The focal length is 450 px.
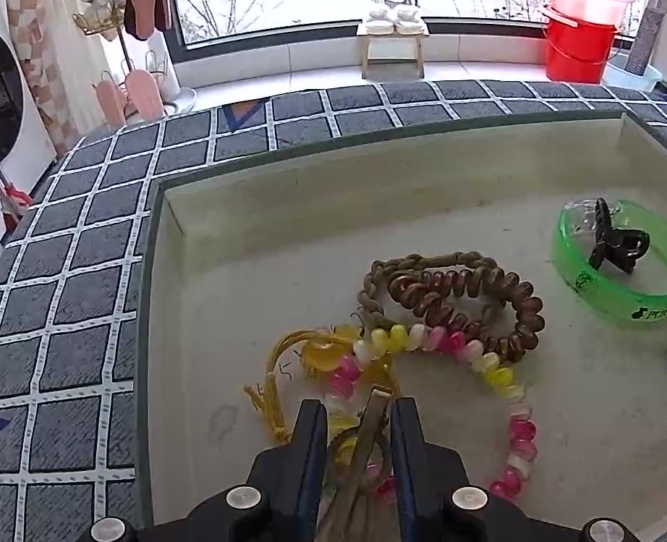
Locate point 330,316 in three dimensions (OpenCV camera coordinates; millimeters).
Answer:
(-1, 19, 182)

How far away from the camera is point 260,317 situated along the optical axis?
18.5cm

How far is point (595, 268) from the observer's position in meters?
0.174

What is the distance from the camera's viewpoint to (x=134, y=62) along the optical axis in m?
1.506

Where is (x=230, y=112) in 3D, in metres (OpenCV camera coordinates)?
(-0.081, -0.124, 0.327)

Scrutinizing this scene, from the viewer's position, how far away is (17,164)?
4.084 ft

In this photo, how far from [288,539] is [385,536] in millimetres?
65

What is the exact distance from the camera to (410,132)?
0.736 feet

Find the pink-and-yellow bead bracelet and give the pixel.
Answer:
[500, 382]

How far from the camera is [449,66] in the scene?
5.684 ft

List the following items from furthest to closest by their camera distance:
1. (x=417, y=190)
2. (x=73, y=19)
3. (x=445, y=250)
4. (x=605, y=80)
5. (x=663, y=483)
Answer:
(x=605, y=80) → (x=73, y=19) → (x=417, y=190) → (x=445, y=250) → (x=663, y=483)

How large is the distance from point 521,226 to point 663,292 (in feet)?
0.262

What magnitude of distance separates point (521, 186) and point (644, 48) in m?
2.024

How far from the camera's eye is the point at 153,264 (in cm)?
17.5

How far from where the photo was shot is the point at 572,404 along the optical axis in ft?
0.464

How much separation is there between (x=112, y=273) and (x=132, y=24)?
1471 millimetres

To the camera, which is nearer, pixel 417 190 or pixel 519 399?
pixel 519 399

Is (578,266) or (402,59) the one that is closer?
(578,266)

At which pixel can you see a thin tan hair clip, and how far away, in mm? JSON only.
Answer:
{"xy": [367, 441], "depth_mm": 126}
